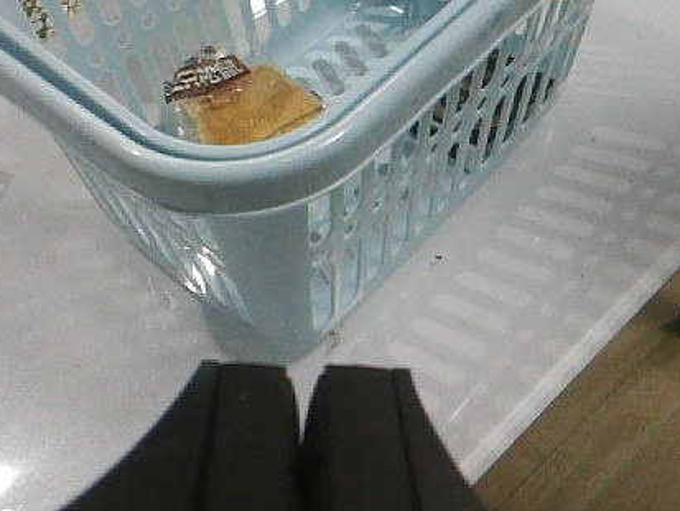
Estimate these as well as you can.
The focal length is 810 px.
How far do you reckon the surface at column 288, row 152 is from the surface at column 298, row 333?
around 0.160 m
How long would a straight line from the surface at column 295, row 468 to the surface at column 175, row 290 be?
around 0.366 m
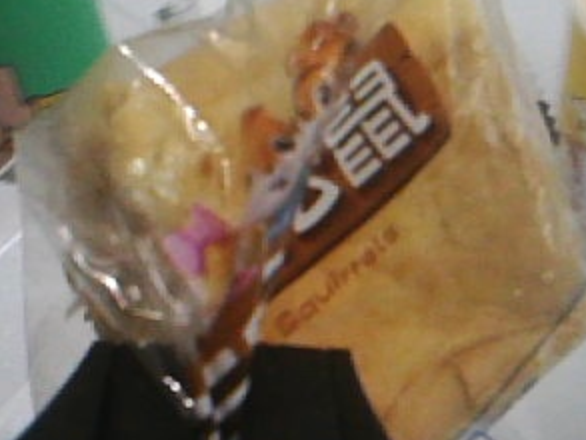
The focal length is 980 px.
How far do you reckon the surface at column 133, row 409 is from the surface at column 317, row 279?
around 0.043 m
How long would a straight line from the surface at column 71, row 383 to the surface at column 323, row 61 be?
around 0.058 m
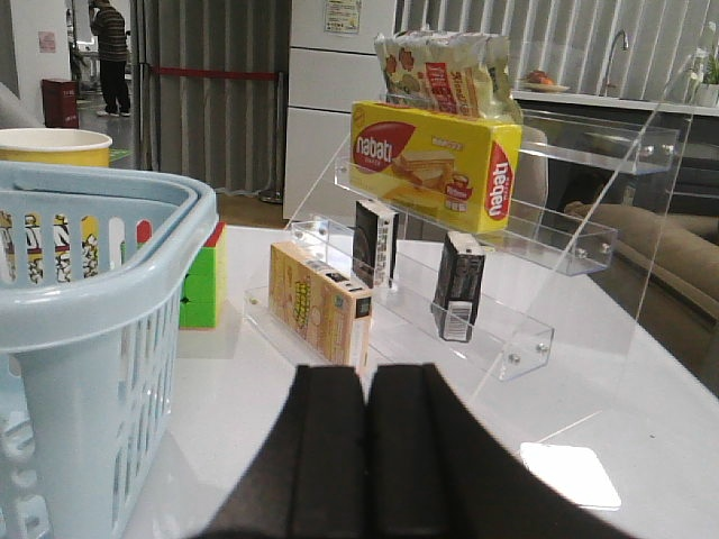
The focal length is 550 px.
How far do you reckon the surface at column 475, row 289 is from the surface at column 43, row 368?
around 0.294 m
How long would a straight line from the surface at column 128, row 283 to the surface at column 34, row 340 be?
around 0.039 m
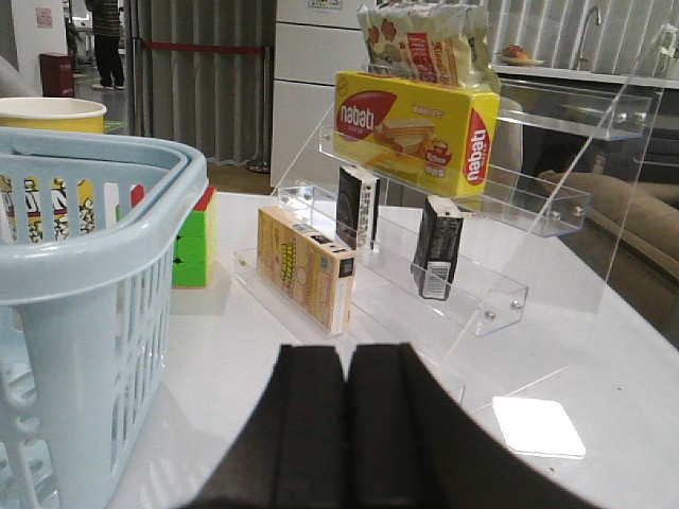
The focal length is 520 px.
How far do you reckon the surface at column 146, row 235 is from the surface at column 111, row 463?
around 0.147 m
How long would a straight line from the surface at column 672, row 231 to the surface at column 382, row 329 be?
around 0.901 m
